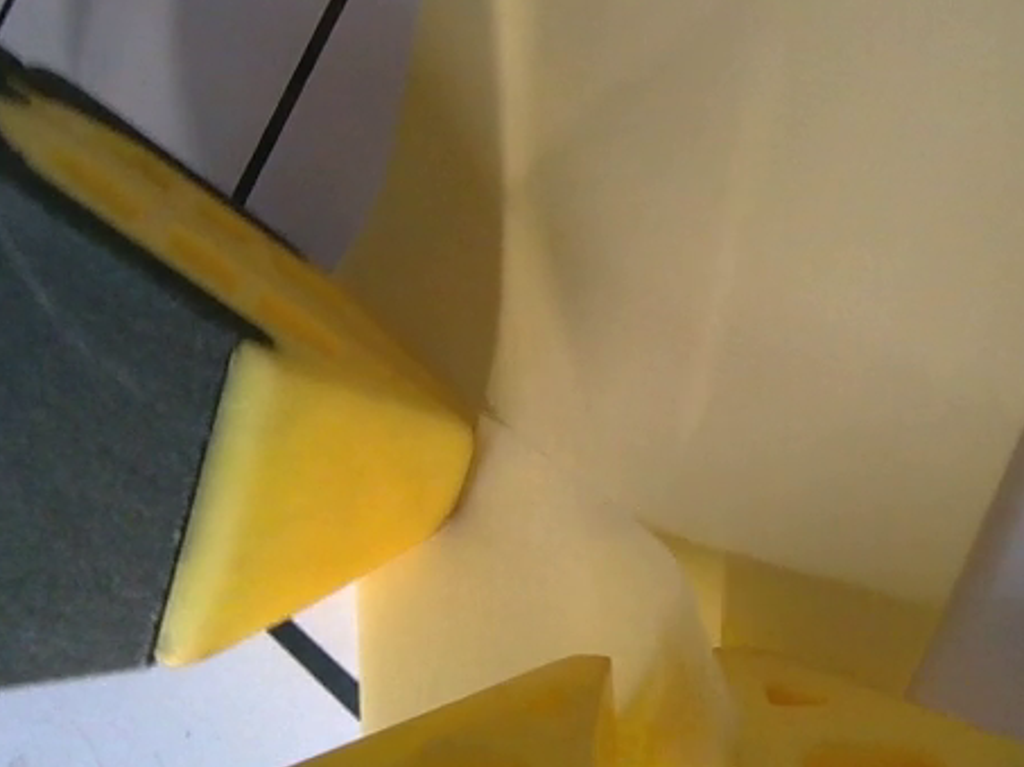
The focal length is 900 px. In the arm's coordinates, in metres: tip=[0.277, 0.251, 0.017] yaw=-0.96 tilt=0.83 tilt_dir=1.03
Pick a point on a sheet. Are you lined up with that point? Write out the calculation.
Sheet: at (821, 222)
Going straight down, the gripper lands at: (670, 696)
Offset right in the picture ≈ 0.020 m
Offset up in the picture ≈ 0.052 m
Picture right, in the arm's axes = (cos(yaw), sin(yaw)) = (cos(-0.96), sin(-0.96)) = (0.574, -0.819)
Picture up, in the arm's axes = (-sin(yaw), cos(yaw)) = (0.819, 0.574)
Move = offset right * picture right + offset up * picture up = 0.020 * (0.574, -0.819) + 0.052 * (0.819, 0.574) = (0.054, 0.013) m
Target = tip + move = (0.277, 0.251) + (0.054, 0.013) = (0.331, 0.264) m
Length of the move = sqrt(0.054^2 + 0.013^2) = 0.056 m
Lined up (within 0.02 m)? 0.056 >= 0.02, so no
